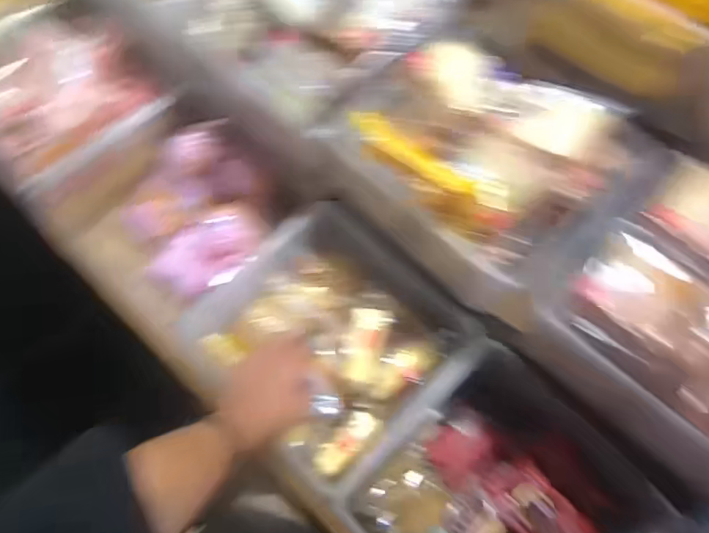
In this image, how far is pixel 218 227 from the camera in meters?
0.850

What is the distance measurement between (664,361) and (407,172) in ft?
1.087

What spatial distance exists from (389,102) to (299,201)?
204mm

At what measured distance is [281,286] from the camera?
2.752ft

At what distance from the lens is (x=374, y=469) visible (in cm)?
71.8

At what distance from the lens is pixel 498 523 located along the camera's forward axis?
2.406 feet

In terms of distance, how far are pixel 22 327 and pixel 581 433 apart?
1.792 meters

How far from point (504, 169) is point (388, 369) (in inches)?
11.86

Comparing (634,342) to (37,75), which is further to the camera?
(37,75)

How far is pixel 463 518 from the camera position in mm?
722

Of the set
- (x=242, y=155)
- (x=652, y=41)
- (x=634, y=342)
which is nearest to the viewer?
(x=634, y=342)

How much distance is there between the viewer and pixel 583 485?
0.777 metres

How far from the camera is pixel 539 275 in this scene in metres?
0.643

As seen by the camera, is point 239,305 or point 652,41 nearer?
point 652,41

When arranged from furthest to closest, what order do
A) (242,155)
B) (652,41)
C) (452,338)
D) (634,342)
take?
1. (242,155)
2. (452,338)
3. (652,41)
4. (634,342)

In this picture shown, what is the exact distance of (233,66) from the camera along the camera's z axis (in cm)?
77.9

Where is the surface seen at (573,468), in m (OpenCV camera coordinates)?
(0.291, 0.273, 0.783)

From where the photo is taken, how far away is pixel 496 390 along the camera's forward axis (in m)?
0.819

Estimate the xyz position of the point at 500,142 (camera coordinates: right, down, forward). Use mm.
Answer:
(160, -138, 642)

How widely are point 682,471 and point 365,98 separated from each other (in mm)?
599

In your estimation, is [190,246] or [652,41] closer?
[652,41]

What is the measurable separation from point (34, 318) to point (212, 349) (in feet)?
4.636

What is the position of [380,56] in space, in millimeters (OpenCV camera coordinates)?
(29, -268, 721)
